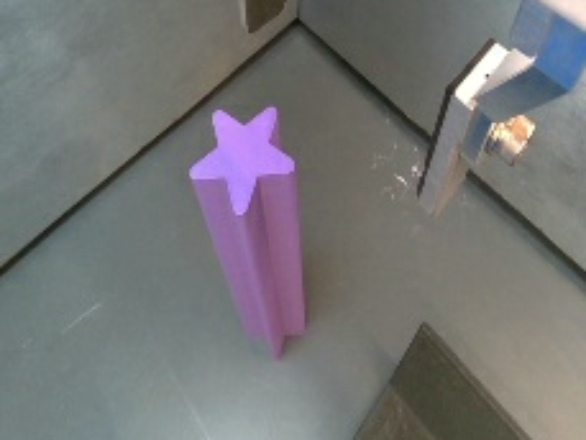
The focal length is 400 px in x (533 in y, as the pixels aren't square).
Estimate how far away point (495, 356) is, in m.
0.28
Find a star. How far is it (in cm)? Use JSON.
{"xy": [246, 154], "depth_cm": 16.8}
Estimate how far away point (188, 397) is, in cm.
26.8
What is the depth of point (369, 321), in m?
0.29
